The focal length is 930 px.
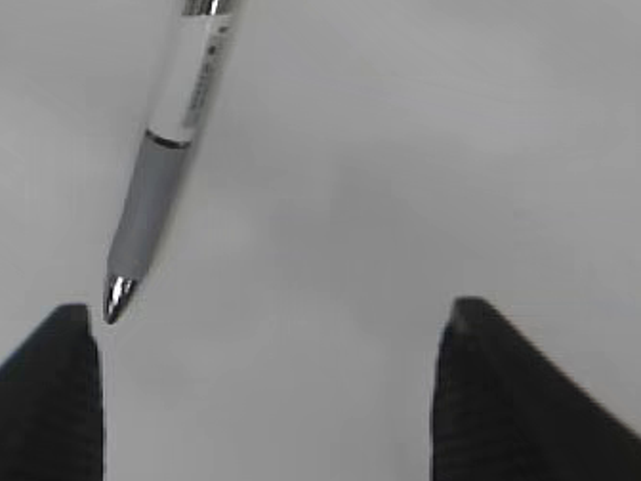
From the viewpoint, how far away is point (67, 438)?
9.9 centimetres

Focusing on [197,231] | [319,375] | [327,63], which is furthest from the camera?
[319,375]

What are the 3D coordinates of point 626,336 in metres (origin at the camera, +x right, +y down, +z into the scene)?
(0.084, 0.026, 0.269)

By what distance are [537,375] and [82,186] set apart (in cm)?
17.2

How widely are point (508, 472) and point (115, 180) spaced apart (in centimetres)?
17.2

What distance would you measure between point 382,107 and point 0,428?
0.165 meters

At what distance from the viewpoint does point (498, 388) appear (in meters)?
0.096

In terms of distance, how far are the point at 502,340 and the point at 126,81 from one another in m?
0.153

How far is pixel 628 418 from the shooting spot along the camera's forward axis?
281 millimetres

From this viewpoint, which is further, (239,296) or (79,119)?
(239,296)

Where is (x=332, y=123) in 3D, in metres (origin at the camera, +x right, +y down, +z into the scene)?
(0.003, -0.030, 0.239)

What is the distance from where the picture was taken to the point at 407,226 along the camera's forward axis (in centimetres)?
25.3

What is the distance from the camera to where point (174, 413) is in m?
0.279

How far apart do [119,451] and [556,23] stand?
174 mm

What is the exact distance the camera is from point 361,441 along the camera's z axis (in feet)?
0.932

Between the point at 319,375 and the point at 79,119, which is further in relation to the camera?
the point at 319,375

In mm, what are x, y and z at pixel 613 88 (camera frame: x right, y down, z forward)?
(73, -38, 236)

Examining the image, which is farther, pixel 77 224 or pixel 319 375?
pixel 319 375

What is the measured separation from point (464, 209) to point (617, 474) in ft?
0.562

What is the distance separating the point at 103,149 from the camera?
0.241 metres

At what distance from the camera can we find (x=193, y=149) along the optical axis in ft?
0.794

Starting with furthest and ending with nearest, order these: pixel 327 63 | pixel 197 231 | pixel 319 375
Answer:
pixel 319 375 → pixel 197 231 → pixel 327 63

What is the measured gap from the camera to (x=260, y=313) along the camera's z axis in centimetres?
26.4
